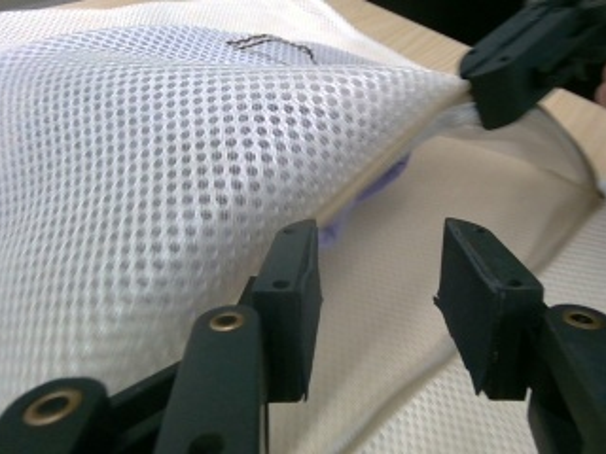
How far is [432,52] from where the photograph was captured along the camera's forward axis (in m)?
0.403

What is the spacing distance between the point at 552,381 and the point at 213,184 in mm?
86

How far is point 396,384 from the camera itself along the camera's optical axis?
0.579ft

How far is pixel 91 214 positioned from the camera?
120mm

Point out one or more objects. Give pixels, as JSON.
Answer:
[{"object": "lifted mesh", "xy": [129, 142]}]

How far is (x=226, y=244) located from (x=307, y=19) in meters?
0.368

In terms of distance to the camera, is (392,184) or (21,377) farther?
(392,184)

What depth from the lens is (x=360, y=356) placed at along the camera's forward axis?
0.181 meters

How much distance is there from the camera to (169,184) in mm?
112

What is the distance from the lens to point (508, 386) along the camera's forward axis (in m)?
0.072

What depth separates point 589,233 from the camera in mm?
238

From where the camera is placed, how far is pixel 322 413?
0.166 m

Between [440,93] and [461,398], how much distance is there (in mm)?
131

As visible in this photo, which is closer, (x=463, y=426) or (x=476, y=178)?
(x=463, y=426)

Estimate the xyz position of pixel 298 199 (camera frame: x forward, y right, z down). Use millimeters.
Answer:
(116, -1, -8)

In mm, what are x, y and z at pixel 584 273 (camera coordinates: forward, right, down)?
(221, 162, 27)

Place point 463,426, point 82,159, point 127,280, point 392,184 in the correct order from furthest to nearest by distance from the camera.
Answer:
1. point 392,184
2. point 463,426
3. point 82,159
4. point 127,280

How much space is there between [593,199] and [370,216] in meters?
0.154
